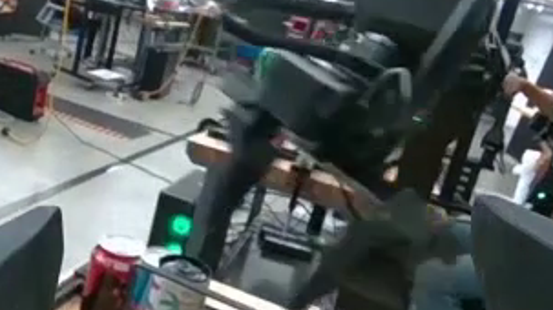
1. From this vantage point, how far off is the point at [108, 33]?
roughly 5439 millimetres
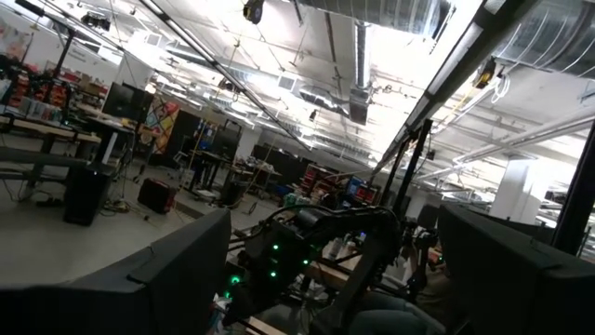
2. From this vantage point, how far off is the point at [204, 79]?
roughly 5710 millimetres
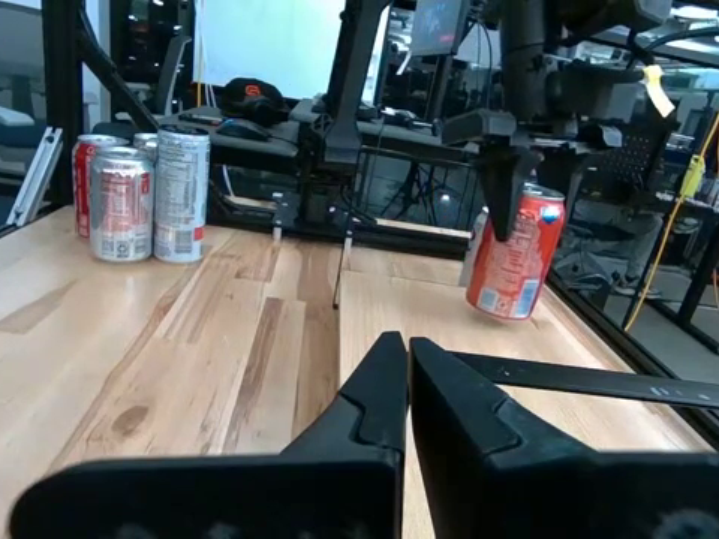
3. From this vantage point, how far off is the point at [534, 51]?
roughly 398 millimetres
